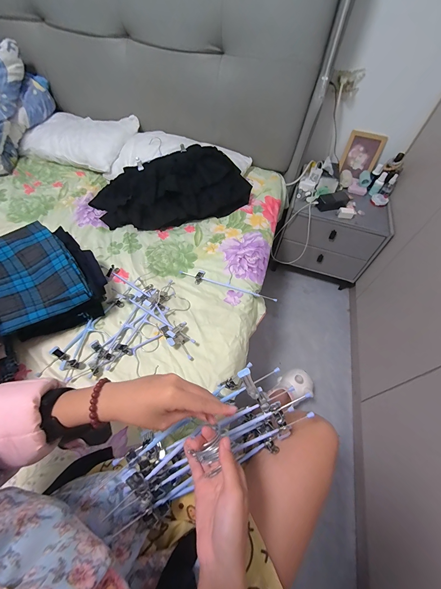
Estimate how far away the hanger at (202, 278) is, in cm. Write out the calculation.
Edges: (179, 272), (277, 301)
Actual size ≈ 31.6 cm
Size in the image = √((277 - 179)² + (301 - 272)²) = 102 px
Focal length ≈ 250 px
Depth = focal length · actual size / size in the image = 250 · 31.6 / 102 = 77.5 cm
